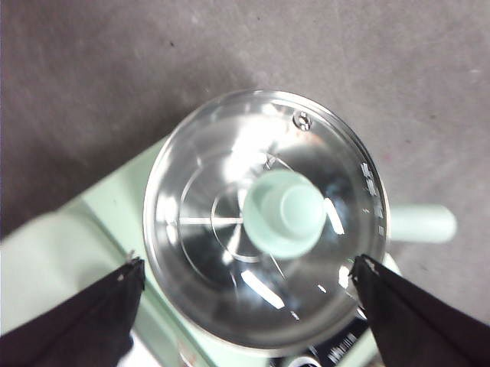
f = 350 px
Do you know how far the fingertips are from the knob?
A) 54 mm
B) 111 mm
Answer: A
